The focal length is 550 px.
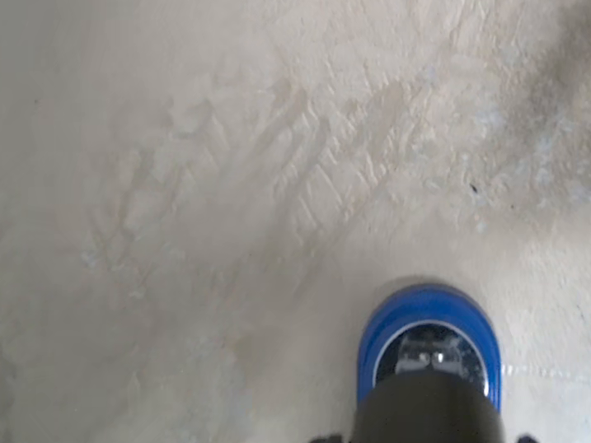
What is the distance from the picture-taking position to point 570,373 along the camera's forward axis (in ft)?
0.451

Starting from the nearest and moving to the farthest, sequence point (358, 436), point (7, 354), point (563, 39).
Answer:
point (358, 436) → point (563, 39) → point (7, 354)

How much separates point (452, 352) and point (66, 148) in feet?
0.387

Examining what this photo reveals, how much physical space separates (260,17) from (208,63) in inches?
0.73

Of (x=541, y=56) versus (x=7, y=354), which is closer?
(x=541, y=56)

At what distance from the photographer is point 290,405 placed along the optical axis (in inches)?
6.25

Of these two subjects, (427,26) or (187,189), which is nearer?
(427,26)

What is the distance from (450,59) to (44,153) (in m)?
0.116

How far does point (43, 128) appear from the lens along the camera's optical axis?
0.173 metres

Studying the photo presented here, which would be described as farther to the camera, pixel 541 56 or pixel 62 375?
pixel 62 375

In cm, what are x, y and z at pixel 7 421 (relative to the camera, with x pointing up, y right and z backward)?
(-5.0, -7.6, -18.1)

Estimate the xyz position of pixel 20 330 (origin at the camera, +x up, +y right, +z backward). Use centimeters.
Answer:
(-2.7, -7.3, -17.9)

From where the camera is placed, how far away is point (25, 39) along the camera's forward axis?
0.568 feet

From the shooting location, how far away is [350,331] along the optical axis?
153 millimetres

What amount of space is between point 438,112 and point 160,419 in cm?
10.9

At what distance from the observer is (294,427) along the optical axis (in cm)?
15.9

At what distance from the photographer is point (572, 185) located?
13.4 centimetres

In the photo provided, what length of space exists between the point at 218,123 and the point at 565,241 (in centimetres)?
9.9

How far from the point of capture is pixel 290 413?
159 mm

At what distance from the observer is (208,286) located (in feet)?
0.535

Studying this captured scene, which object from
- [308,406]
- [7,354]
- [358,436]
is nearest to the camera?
[358,436]

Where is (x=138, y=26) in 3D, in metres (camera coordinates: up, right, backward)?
(0.052, -0.042, -0.164)

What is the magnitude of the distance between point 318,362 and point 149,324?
0.048 meters
